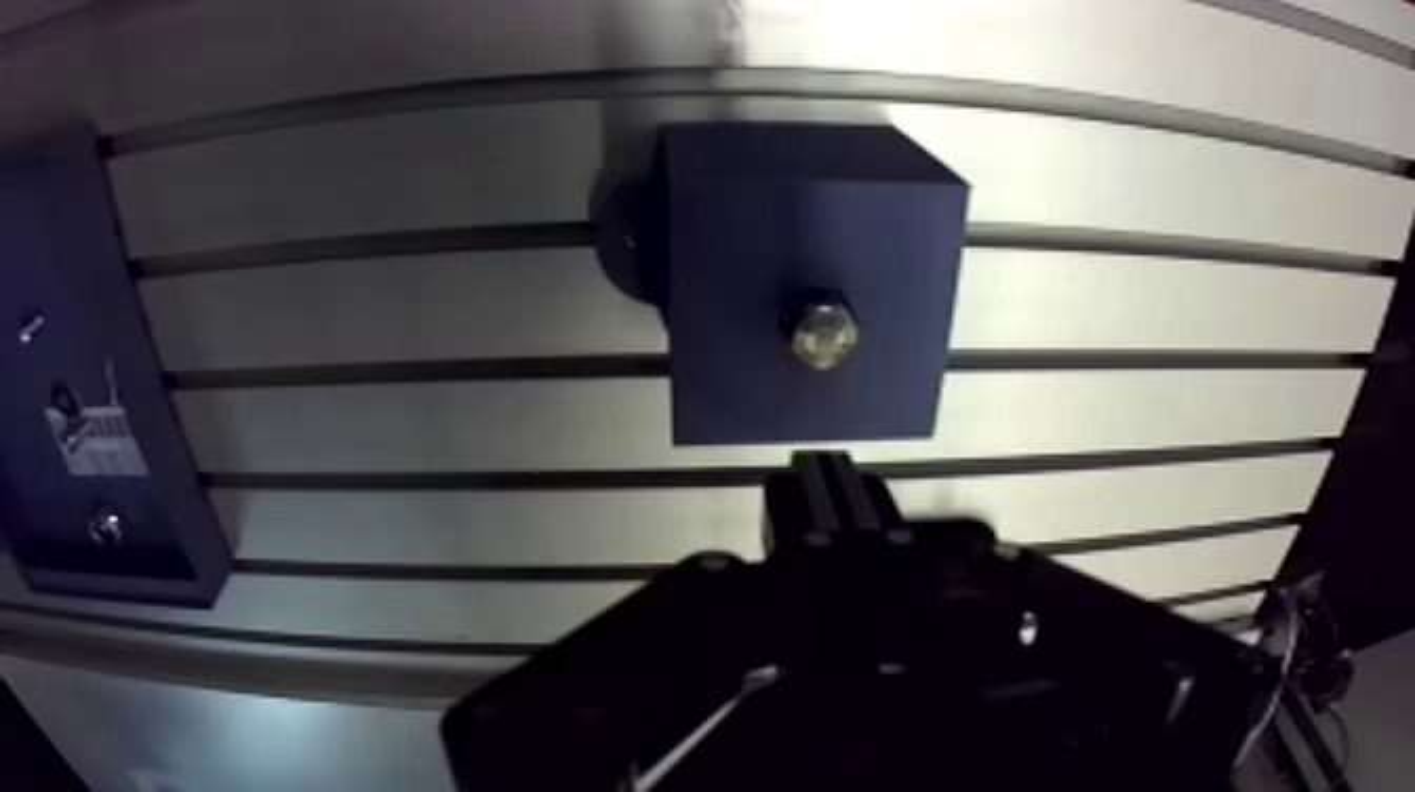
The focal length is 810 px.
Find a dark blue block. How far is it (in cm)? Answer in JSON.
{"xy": [818, 209], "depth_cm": 18.6}
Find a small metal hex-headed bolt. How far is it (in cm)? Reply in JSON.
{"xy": [828, 331], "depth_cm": 19.5}
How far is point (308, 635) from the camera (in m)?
0.359
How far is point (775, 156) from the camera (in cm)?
20.2
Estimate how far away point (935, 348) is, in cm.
20.7
